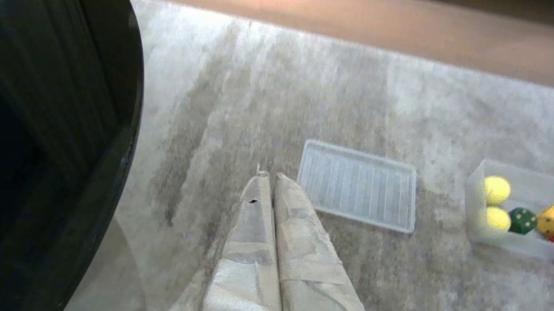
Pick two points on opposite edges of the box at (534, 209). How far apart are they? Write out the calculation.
True size ≈ 18.6 cm
Endpoints: (523, 254), (543, 173)
Size in the image = √((543 − 523)² + (254 − 173)²) = 83 px
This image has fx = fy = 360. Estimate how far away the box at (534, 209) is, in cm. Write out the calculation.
Depth = focal length × true size ÷ size in the image = 360 × 18.6 ÷ 83 = 80.7 cm
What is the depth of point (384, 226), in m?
0.781
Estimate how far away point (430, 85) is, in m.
1.001
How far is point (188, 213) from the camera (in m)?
0.769
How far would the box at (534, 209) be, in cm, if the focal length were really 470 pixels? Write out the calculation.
Depth = focal length × true size ÷ size in the image = 470 × 18.6 ÷ 83 = 105.3 cm
